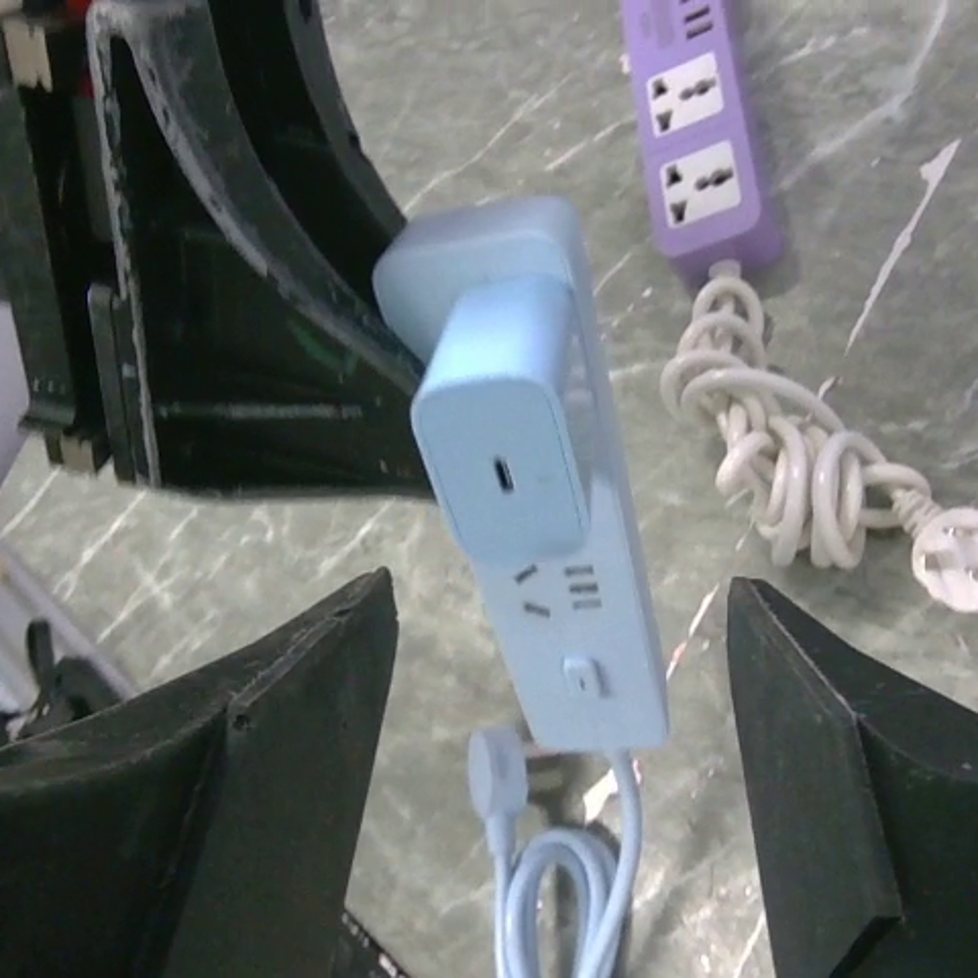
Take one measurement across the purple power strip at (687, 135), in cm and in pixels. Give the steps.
True size ≈ 5.2 cm
Edge pixels: (642, 145), (753, 121)
Size in the image = √((753 - 642)² + (145 - 121)²) = 114 px
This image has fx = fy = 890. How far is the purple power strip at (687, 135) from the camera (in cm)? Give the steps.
Depth = focal length · true size / size in the image = 890 · 5.2 / 114 = 40.6 cm
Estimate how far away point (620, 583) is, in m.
0.23
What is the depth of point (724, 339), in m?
0.37
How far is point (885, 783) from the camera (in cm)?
6.5
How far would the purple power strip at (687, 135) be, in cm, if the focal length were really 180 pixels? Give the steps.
Depth = focal length · true size / size in the image = 180 · 5.2 / 114 = 8.2 cm
